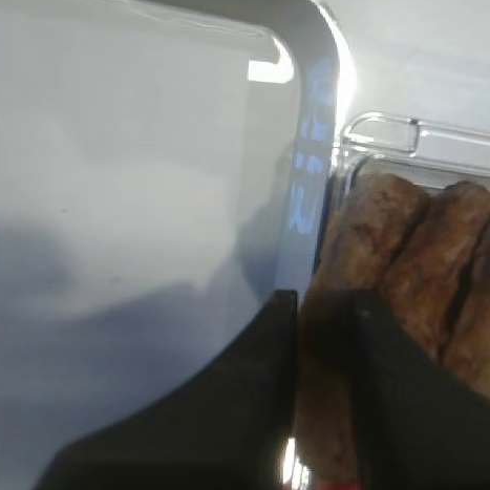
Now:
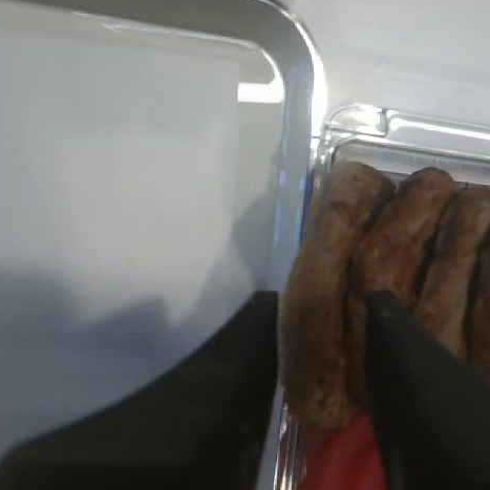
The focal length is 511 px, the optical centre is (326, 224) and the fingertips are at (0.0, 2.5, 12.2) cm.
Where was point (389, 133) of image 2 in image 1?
[418, 149]
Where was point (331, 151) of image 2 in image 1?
[349, 168]
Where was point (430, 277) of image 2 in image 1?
[466, 313]
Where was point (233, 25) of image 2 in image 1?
[250, 10]
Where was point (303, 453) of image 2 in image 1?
out of view
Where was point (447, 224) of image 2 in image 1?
[487, 250]
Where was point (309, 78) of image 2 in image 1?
[332, 75]
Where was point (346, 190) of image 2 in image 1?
[373, 211]
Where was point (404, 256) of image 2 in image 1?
[439, 290]
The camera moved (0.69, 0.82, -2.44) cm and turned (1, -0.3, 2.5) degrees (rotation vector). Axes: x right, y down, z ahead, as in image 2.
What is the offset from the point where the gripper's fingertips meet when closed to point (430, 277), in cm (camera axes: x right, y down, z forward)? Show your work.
Match in image 1: (466, 313)
Lens distortion: small
With the camera's turn undone = (466, 313) rotated by (-1, 0.3, -2.5) degrees = (473, 316)
Disparity in x = 473 − 430 = 43 px
Pixels from centre = 473 − 326 = 147 px
Depth = (focal length × move right − pixels from centre × move ahead) ÷ disparity = (511 × 0.69 − 147 × (-2.44)) ÷ 43 = (352.59 − (-358.68)) ÷ 43 = 711.27 ÷ 43 = 16.5 cm
Right of the camera = (x − centre x) × depth ÷ focal length = (430 − 326) × 16.5 ÷ 511 = 3.4 cm
Down from the camera = (y − centre y) × depth ÷ focal length = (277 − 224) × 16.5 ÷ 511 = 1.7 cm
From the fingertips = (right, down, depth) − fingertips = (3.4, 1.7, 16.5) − (0.0, 2.5, 12.2) = (3.4, -0.8, 4.3) cm
Is that point where the fingertips would close? no
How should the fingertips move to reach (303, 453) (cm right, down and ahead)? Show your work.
Match in image 1: out of view, so can't triangulate
Depth by eye ≈ 18.8 cm
Right of the camera = (x − centre x) × depth ÷ focal length = (303 − 326) × 18.8 ÷ 511 = -0.8 cm
Down from the camera = (y − centre y) × depth ÷ focal length = (453 − 224) × 18.8 ÷ 511 = 8.4 cm
From the fingertips = (right, down, depth) − fingertips = (-0.8, 8.4, 18.8) − (0.0, 2.5, 12.2) = (-0.8, 5.9, 6.6) cm
Is that point where the fingertips would close? no
